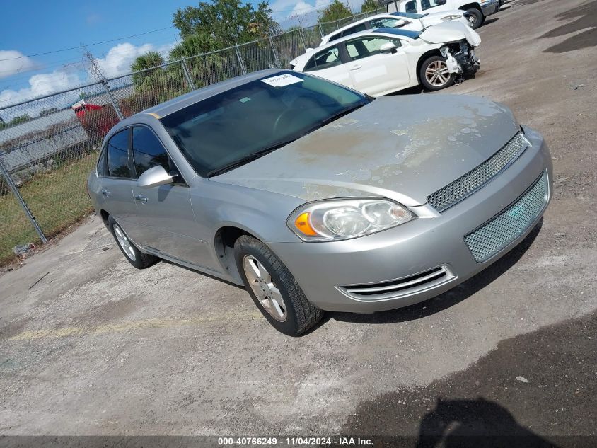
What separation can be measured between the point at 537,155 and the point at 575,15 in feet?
41.5

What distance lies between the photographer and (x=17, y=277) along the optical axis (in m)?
7.51

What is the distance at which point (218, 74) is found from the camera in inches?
660

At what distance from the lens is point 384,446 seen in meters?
2.35

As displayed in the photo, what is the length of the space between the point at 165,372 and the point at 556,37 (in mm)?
11169

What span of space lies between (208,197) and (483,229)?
69.9 inches

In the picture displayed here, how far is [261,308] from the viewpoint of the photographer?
11.7ft

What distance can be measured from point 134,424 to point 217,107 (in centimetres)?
243

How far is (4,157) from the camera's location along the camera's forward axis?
9.11 m

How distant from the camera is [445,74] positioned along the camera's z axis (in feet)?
31.4

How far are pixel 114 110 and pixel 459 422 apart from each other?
1173 centimetres

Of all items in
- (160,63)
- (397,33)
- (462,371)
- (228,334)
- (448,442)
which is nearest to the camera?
(448,442)

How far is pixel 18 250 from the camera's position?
28.5 feet

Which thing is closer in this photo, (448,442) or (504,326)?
(448,442)

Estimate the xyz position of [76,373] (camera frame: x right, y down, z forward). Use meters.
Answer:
(-1.78, 1.20, 4.04)

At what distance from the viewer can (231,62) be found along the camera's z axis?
17.1 m

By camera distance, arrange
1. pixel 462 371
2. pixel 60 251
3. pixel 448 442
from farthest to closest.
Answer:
pixel 60 251 > pixel 462 371 > pixel 448 442

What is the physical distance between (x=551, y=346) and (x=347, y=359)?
3.69 feet

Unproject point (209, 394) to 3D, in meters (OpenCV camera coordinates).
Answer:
(-0.57, 1.08, 3.20)

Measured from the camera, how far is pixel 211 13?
5185 centimetres

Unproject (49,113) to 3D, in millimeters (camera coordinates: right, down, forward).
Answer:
(-5321, -2355, 10746)

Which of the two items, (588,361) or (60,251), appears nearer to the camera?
(588,361)
